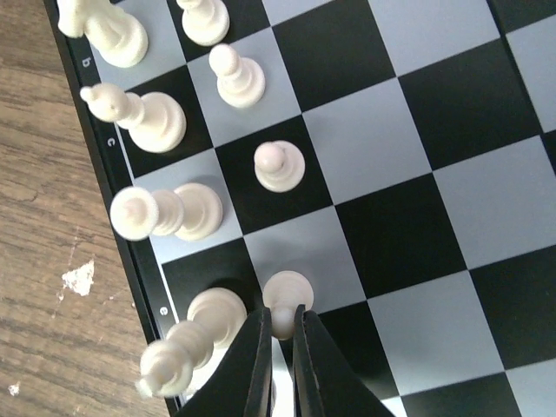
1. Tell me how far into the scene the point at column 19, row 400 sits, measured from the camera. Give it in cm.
The depth is 14.7 cm.
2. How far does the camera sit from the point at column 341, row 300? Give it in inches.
Estimated at 4.2 in.
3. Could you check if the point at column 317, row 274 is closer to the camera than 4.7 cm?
no
